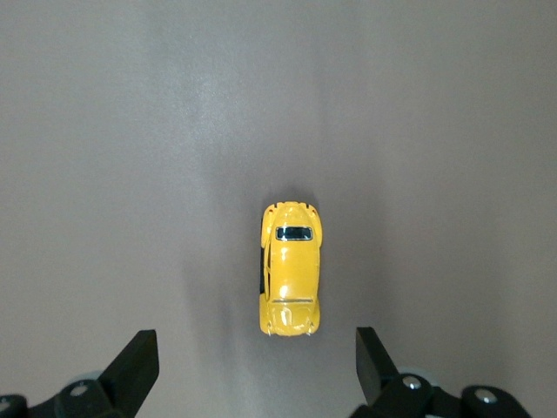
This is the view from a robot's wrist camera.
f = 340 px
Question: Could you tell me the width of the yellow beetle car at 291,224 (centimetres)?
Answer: around 4.4 cm

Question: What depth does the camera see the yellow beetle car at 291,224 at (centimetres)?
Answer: around 25.8 cm

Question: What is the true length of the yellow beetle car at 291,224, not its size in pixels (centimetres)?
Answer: around 10.6 cm

